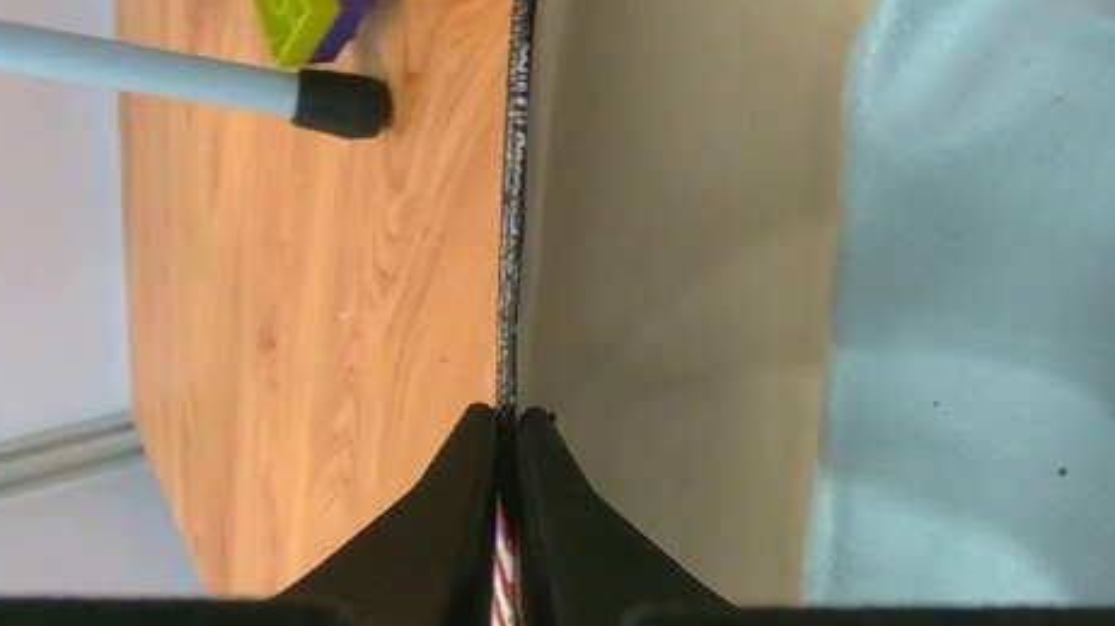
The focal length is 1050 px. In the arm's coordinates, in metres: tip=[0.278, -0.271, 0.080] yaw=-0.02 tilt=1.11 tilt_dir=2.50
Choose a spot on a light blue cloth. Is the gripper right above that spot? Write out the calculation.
Light blue cloth: at (1111, 102)
Spot straight below the gripper: (794, 352)
Error right in the picture ≈ 0.048 m
Error up in the picture ≈ 0.049 m
Picture right, in the arm's axes = (cos(yaw), sin(yaw)) = (cos(-0.02), sin(-0.02)) = (1.000, -0.020)
Picture up, in the arm's axes = (-sin(yaw), cos(yaw)) = (0.020, 1.000)
Move = error right · picture right + error up · picture up = 0.048 · (1.000, -0.020) + 0.049 · (0.020, 1.000) = (0.049, 0.048) m
Goal = tip + move = (0.278, -0.271) + (0.049, 0.048) = (0.327, -0.223) m
Distance to move = √(0.049² + 0.048²) = 0.069 m
Lined up (within 0.02 m)? 0.069 ≥ 0.02, so no
